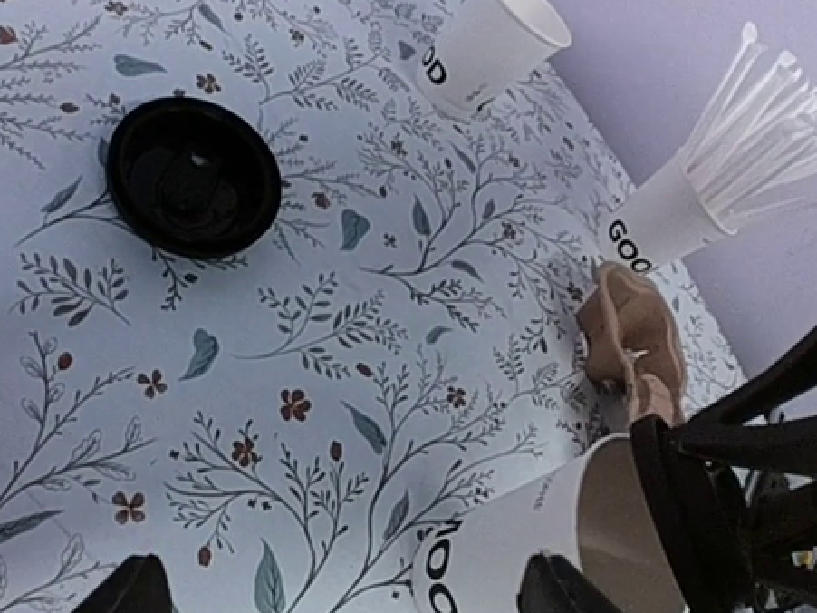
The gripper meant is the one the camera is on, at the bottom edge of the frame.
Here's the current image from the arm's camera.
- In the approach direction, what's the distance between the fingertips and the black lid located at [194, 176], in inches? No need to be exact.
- Roughly 9 inches
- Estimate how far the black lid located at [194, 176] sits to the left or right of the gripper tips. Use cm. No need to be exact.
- 8 centimetres to the left
